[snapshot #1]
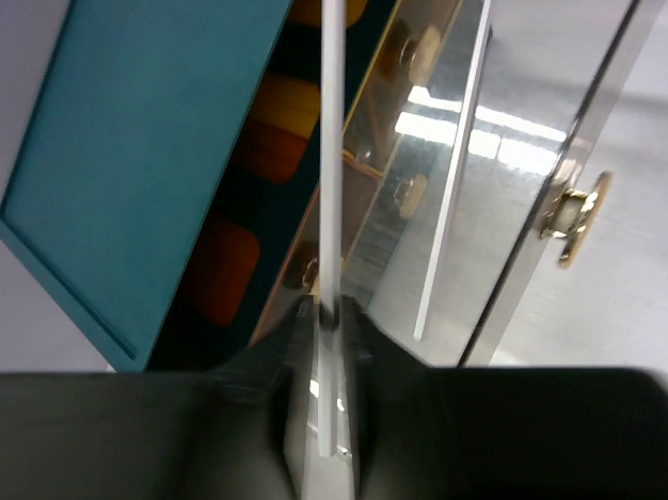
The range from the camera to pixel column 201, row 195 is twenty-one centimetres.
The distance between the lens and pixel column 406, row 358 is nine centimetres.
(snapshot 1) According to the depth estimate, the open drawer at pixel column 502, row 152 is thirty-six centimetres from the camera.
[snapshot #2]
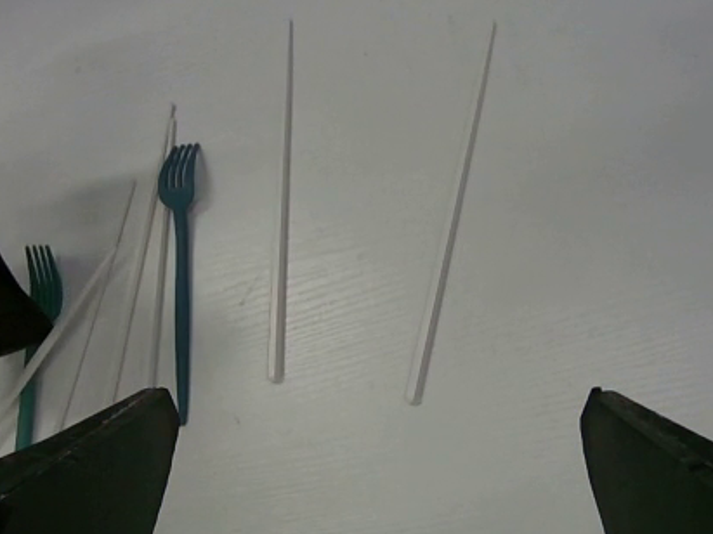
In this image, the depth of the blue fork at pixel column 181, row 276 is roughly forty-one centimetres.
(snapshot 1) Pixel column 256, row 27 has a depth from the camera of twenty-one centimetres.
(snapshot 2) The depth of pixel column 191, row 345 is forty centimetres.
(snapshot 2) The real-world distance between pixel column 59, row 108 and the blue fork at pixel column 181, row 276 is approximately sixteen centimetres.
